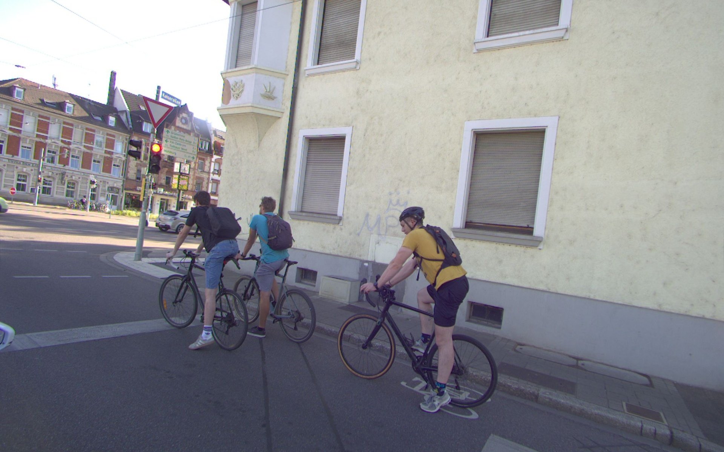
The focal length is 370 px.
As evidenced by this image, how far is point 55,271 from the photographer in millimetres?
7566

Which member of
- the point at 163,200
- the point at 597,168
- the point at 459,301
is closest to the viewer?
the point at 459,301

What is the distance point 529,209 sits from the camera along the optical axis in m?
6.33

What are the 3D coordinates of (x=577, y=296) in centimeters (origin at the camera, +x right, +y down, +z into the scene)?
(333, 90, 579)

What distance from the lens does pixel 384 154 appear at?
763 cm

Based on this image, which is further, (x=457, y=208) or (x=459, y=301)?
(x=457, y=208)

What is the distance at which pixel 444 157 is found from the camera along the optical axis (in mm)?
6995

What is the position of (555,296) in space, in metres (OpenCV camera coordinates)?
(3.03, 0.91, 5.88)

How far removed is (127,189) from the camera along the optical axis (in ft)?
181

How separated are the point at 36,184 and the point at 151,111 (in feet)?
148

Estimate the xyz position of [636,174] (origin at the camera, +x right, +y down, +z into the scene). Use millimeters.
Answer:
(4029, -873, 5489)

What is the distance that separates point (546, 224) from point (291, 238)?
409cm

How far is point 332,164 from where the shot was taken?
858 centimetres

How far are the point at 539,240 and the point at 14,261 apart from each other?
1043 centimetres

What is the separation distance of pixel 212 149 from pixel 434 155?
67.1 metres

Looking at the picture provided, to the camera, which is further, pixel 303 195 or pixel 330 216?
pixel 303 195

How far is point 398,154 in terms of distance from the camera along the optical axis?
7487 mm

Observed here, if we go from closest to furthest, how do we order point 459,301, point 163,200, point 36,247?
point 459,301
point 36,247
point 163,200

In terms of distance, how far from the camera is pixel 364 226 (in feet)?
25.8

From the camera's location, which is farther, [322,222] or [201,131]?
[201,131]

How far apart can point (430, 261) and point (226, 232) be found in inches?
93.0

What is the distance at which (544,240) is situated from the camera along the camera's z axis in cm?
605

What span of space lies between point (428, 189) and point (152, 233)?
18866 millimetres
